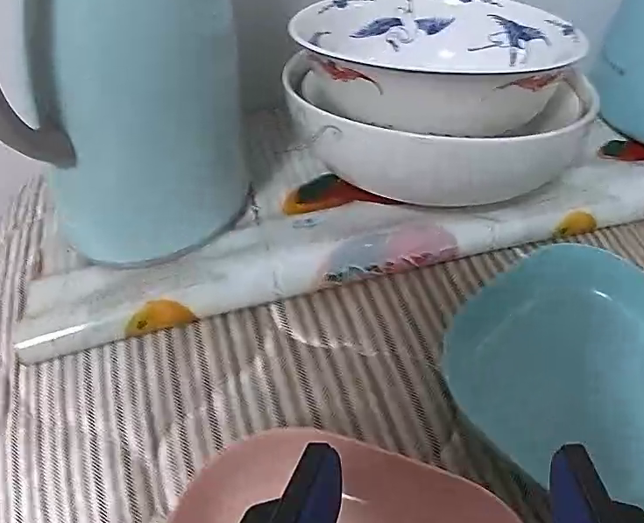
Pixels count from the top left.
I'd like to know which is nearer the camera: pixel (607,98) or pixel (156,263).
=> pixel (156,263)
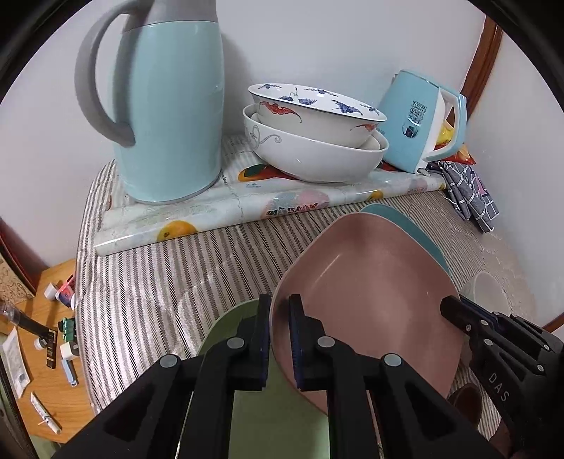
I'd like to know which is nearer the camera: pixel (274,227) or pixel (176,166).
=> pixel (176,166)
